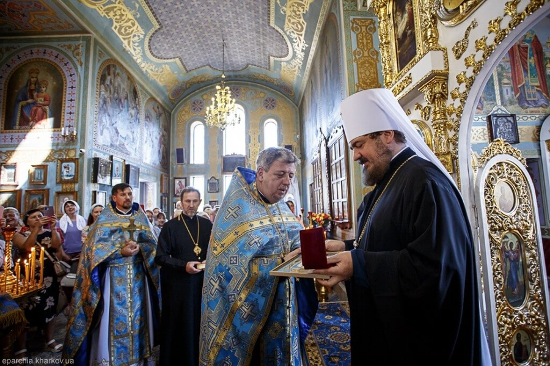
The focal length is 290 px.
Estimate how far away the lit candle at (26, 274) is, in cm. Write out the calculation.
Opposite edges: (26, 259), (27, 286)
True span ≈ 28.3 cm
Apparent span = √((27 - 26)² + (286 - 259)²) = 27 px
Distance from the camera = focal length × true span / apparent span = 290 × 28.3 / 27 = 304.0 cm
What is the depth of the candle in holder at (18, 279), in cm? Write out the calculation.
Opposite edges: (17, 259), (18, 295)
True span ≈ 38.4 cm
Apparent span = √((18 - 17)² + (295 - 259)²) = 36 px
Distance from the camera = focal length × true span / apparent span = 290 × 38.4 / 36 = 309.3 cm
